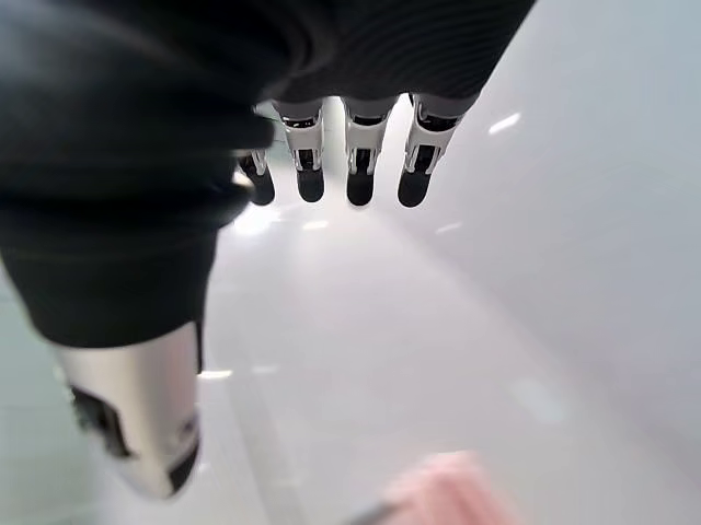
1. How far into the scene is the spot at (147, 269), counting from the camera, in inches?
2.5 inches.
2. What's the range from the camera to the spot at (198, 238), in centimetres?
6.8 centimetres.
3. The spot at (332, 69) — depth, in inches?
2.8 inches.
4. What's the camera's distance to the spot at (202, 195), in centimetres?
6.4 centimetres.
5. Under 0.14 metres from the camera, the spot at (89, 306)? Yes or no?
Yes.
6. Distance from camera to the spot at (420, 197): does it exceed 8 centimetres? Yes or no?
Yes.
